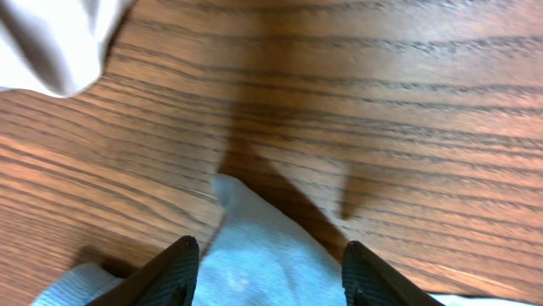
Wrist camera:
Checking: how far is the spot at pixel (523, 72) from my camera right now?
81 mm

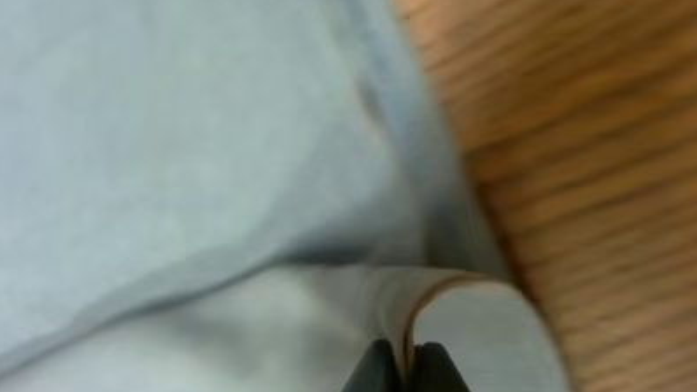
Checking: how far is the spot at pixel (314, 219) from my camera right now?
165 mm

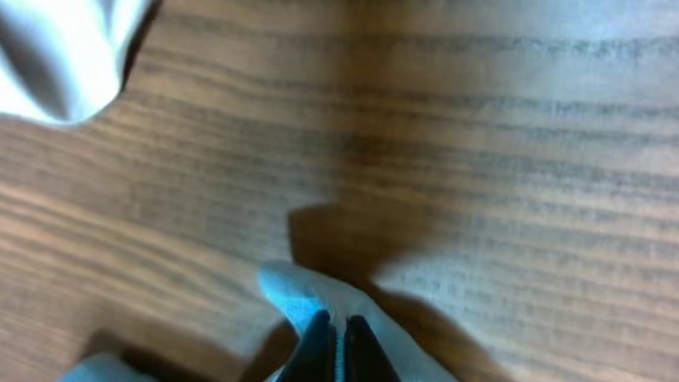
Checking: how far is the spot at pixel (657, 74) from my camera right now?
76 mm

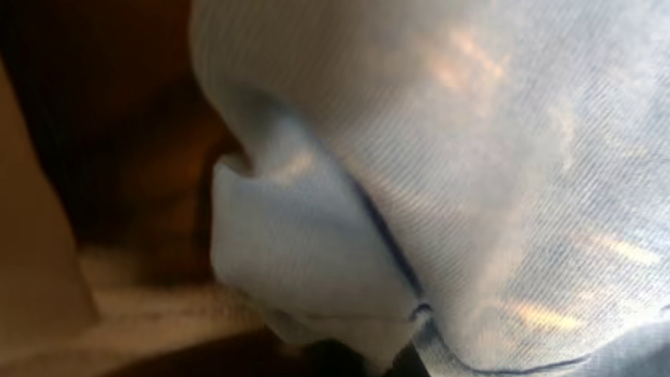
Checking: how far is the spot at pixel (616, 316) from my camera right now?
94 mm

